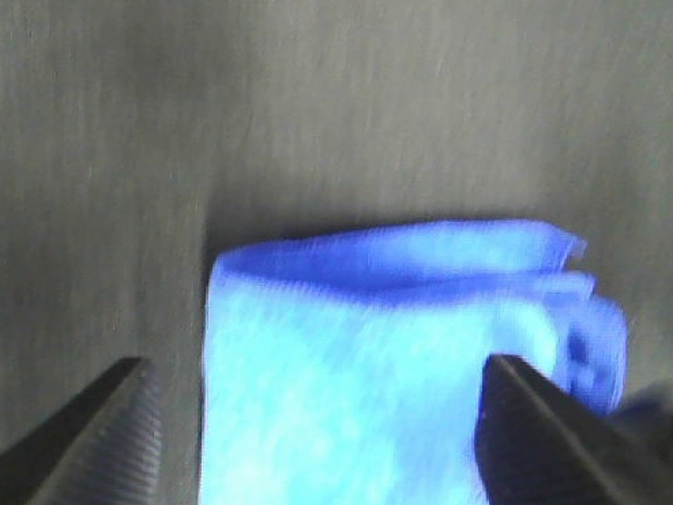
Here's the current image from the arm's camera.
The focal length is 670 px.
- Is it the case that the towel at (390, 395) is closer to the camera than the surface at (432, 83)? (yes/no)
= Yes.
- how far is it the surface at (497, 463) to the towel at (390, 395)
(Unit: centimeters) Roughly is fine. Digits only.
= 14
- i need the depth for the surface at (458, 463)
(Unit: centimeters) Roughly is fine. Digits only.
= 26
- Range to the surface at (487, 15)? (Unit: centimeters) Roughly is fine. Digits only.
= 30
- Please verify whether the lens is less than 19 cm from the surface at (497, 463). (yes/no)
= Yes.
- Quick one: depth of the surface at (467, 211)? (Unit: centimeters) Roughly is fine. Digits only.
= 30
